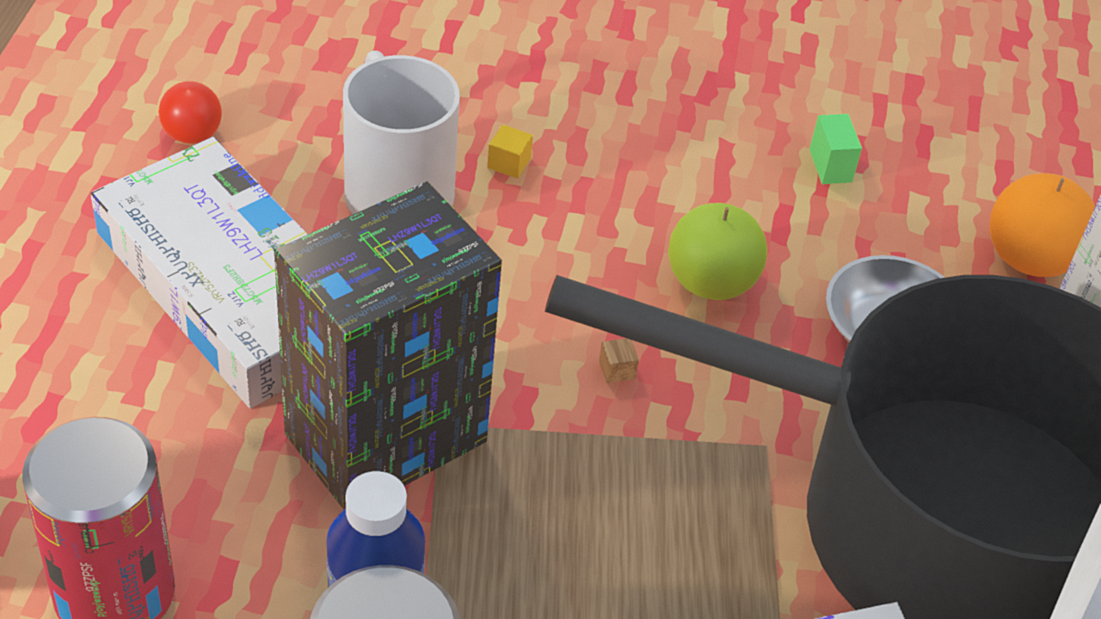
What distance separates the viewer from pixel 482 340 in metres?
0.978

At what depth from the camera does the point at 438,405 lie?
99.5 centimetres

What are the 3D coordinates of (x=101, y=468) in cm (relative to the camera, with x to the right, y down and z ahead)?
(-22.6, 8.0, 87.7)

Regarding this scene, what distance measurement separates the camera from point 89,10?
1.296 meters

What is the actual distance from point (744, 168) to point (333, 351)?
425 millimetres

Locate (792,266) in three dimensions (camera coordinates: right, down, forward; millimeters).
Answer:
(163, -29, 1178)

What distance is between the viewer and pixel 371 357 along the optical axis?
3.021 ft

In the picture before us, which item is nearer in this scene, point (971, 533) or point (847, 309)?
point (971, 533)

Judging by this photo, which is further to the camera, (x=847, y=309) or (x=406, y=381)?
(x=847, y=309)

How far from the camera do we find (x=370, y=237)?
939 millimetres

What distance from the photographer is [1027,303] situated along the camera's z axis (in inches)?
40.72

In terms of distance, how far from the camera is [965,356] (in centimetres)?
107.4

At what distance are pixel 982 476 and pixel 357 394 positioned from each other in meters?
0.394

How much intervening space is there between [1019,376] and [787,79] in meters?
0.333

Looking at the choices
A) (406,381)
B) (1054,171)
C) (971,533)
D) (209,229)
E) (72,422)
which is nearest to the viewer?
(72,422)

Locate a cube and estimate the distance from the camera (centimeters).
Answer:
(509, 151), 119.8 centimeters

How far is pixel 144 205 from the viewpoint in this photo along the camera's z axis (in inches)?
43.90

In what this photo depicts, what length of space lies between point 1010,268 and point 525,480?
384 millimetres
